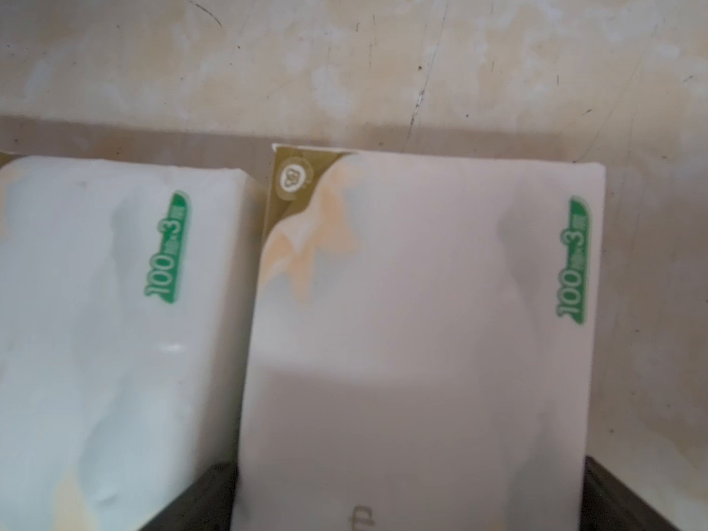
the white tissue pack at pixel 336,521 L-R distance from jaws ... left 0.6 in
